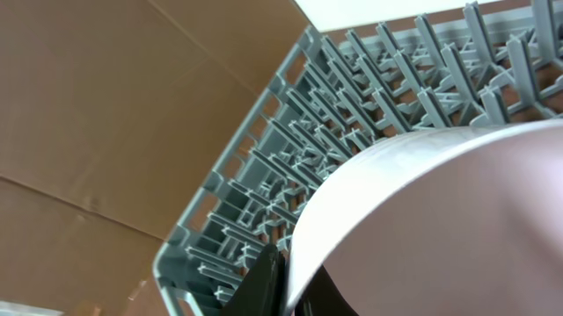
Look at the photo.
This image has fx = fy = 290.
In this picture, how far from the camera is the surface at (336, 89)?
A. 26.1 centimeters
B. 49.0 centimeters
B. 49.0 centimeters

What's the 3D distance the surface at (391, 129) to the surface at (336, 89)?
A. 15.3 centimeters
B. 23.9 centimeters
A. 15.3 centimeters

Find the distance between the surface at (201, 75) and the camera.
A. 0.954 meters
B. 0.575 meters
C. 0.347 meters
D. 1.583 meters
B. 0.575 meters

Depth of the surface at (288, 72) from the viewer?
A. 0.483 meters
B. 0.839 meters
A. 0.483 meters

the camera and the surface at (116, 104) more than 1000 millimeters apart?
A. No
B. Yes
A. No

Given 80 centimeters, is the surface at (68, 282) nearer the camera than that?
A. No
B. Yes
B. Yes

